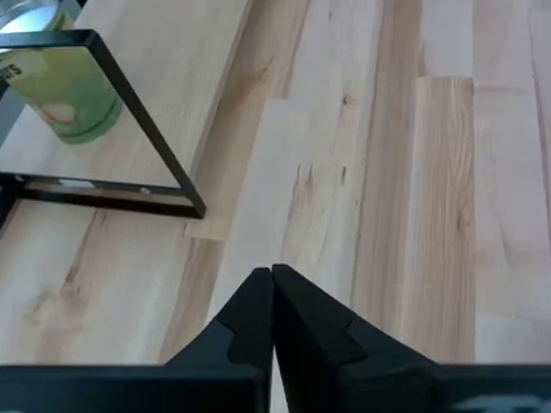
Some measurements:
The spot at (430, 115) appears at a camera distance of 36 centimeters.
The spot at (207, 284) sits 31 centimeters from the camera.
From the lens, the spot at (468, 68) is about 37 centimeters away.
As the crow flies, the spot at (207, 284) to the spot at (27, 320) is 16 centimeters.
When the spot at (469, 14) and the spot at (27, 320) are compared by distance to the camera, the closer is the spot at (27, 320).
The estimated depth of the spot at (290, 129) from the camera is 37 centimeters.
